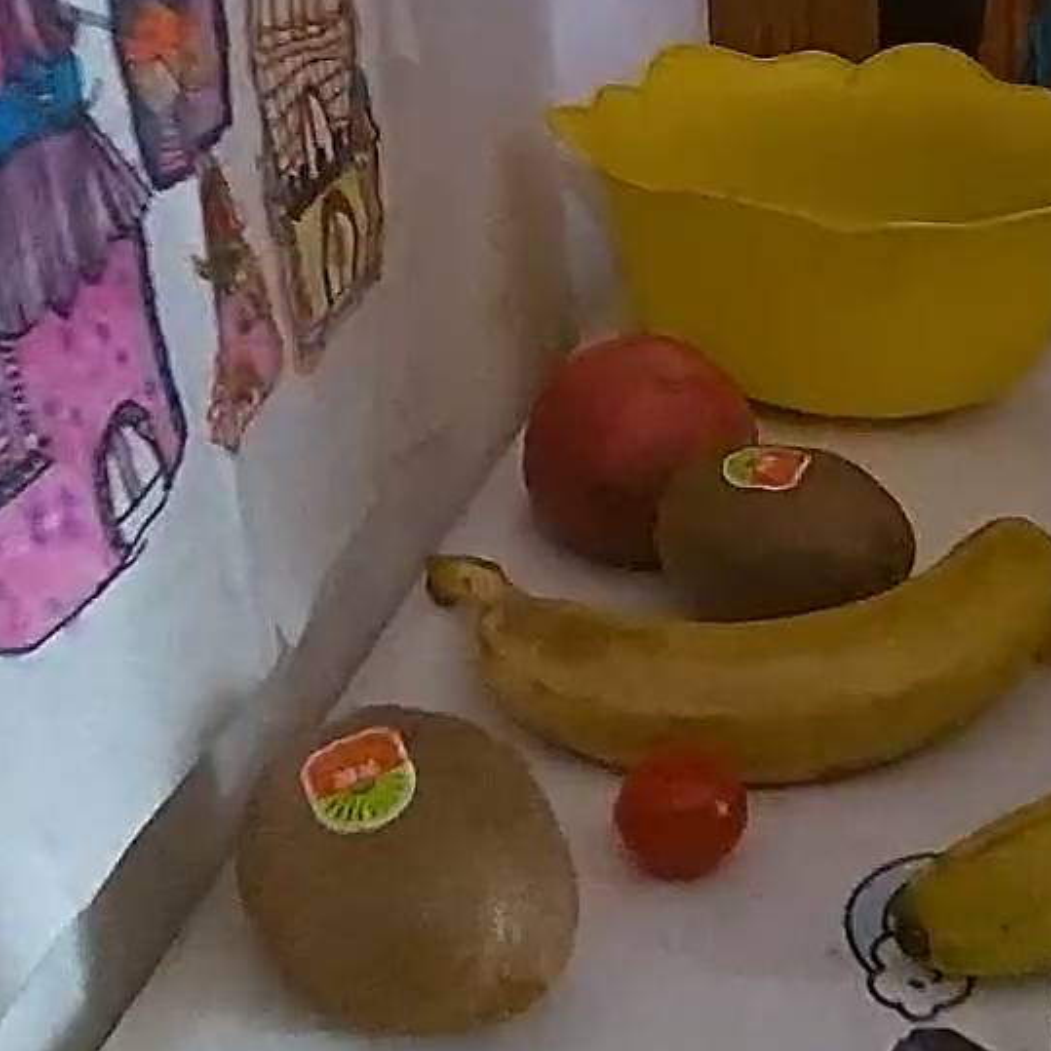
Operator: Real-world size check: is the stickered kiwi at [406, 868] or the cherry tomato at [679, 816] larger?
Robot: The stickered kiwi
Operator: In the picture, would the stickered kiwi at [406, 868] be moved right or left to get to the cherry tomato at [679, 816]?
Robot: Right
Operator: To place the red apple at [626, 441] at the stickered kiwi at [406, 868], would a person move it down or up in the picture?
Robot: Down
Operator: To end up at the stickered kiwi at [406, 868], does the red apple at [626, 441] have to move farther from the camera or closer to it?
Robot: Closer
